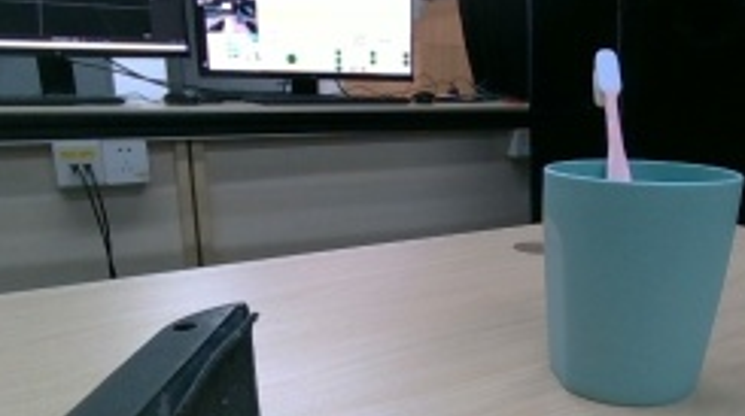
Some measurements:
Which one is closer to the lens, the teal cup or the toothbrush, in this image?
Answer:
teal cup
Measure the width of the teal cup from the image. Give it in millimetres. Number only.
Answer:
76
How far are the toothbrush at (x=603, y=62) and the teal cup at (x=640, y=232) from each other? Give it in millimetres. Number only.
Answer:
133
